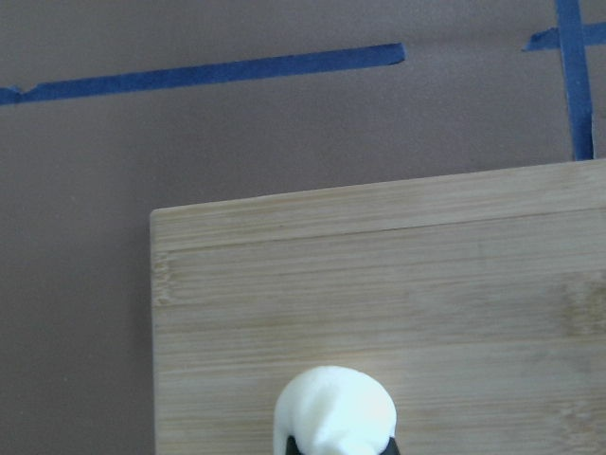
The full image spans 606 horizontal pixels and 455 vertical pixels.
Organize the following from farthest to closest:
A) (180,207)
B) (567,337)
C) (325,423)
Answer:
(180,207)
(567,337)
(325,423)

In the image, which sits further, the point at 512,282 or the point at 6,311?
the point at 6,311

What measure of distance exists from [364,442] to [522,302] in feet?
0.267

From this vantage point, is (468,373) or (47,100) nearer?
(468,373)

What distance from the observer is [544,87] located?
0.631 ft

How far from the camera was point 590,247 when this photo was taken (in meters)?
0.165

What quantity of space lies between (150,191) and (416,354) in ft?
0.462

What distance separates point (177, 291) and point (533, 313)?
141 millimetres

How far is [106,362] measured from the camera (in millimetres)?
202

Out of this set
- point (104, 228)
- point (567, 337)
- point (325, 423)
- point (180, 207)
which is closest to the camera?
point (325, 423)

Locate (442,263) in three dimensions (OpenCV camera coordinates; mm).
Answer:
(54, 14, 171)

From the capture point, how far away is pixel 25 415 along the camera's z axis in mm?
204

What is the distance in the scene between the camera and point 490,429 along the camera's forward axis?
0.161 metres

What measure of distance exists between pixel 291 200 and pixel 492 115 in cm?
9.7

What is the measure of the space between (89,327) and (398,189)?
0.155 meters

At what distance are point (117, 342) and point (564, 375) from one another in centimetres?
18.7

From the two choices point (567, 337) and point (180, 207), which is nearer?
point (567, 337)

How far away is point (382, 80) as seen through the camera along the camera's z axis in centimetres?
20.3

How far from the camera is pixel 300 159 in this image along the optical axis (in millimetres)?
203

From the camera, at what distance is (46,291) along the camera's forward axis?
0.211m

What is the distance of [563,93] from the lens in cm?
19.1

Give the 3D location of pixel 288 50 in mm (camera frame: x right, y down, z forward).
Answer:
(-8, -85, 211)

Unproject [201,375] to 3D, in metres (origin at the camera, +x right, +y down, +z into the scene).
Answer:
(-0.042, 0.061, 0.178)
